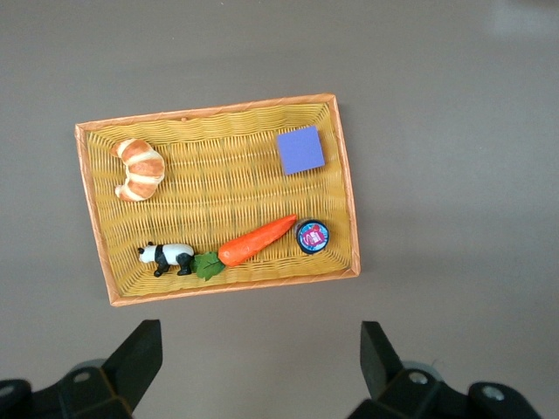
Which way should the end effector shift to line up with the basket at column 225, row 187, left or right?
Left, that's it.
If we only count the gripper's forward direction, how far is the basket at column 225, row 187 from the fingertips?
Estimated 41.3 cm.
